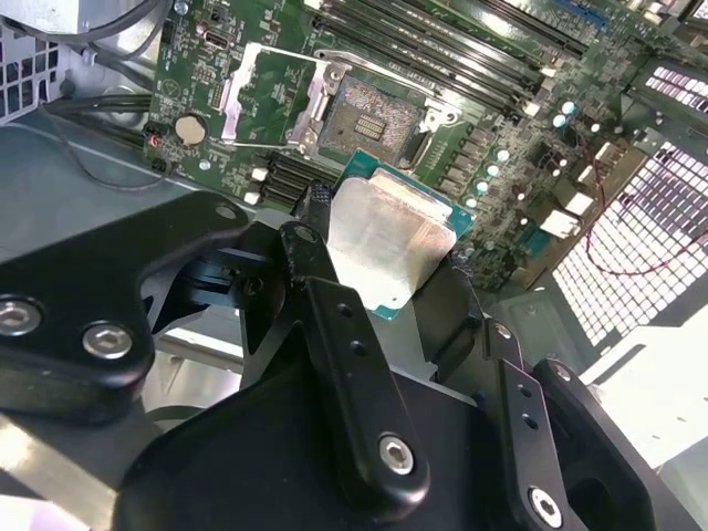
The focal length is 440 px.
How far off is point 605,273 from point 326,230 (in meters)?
0.224

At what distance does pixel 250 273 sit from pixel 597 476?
0.088 metres

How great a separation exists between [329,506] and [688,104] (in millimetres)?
279

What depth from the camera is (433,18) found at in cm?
25.9

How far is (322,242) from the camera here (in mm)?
112

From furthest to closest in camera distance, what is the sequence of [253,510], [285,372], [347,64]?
[347,64] > [285,372] > [253,510]

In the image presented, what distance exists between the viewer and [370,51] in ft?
0.892

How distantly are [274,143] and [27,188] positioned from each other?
15.2 centimetres

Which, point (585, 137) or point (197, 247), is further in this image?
point (585, 137)

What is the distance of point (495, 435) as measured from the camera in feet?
0.265

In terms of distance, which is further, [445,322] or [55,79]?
[55,79]

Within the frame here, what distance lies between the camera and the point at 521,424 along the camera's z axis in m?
0.082

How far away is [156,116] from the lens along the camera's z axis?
0.300 m

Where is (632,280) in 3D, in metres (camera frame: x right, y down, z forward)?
(0.164, 0.010, 0.254)

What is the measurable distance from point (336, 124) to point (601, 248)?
19.3 cm

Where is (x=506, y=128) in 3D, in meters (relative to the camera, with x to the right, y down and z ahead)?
(0.105, -0.092, 0.299)

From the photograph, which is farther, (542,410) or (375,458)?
(542,410)

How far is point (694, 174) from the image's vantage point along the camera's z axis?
24.0 cm

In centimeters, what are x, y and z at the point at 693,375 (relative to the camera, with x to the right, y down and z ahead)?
(34.8, 11.4, 44.3)

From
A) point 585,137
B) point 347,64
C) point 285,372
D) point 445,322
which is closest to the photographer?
point 285,372

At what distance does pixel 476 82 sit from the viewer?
0.921 ft

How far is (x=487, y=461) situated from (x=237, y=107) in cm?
23.3

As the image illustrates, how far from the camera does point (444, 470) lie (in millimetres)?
71
